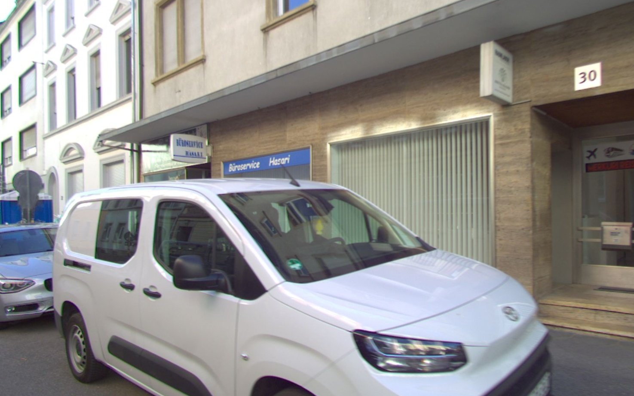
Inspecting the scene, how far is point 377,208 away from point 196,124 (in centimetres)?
803

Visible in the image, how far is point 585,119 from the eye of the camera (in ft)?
20.1

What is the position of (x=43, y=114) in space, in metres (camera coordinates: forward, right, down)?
(20.38, -12.30, -3.65)

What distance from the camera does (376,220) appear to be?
3.24m

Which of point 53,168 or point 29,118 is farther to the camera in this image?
point 29,118

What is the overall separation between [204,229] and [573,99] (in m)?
4.52

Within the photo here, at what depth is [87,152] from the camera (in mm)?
16269

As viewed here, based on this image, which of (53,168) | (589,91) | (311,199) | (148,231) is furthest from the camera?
(53,168)

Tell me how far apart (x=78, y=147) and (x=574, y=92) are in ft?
55.4

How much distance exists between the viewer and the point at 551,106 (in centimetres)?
542

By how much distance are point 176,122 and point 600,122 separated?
8489mm

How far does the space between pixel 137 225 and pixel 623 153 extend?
6.28m

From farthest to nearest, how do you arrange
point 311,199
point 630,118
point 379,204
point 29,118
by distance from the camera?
point 29,118, point 630,118, point 379,204, point 311,199

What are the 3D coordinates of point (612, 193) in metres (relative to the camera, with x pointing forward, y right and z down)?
(5.91, 4.25, -0.07)

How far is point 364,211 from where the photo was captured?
327 cm

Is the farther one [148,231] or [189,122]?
[189,122]

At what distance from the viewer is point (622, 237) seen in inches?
225

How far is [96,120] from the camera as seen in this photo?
15.7m

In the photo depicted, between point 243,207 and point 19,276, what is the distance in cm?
504

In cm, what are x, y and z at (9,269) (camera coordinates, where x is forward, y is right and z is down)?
(610, -417, 97)

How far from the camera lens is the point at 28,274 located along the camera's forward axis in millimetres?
6006

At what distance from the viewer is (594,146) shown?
6.13m
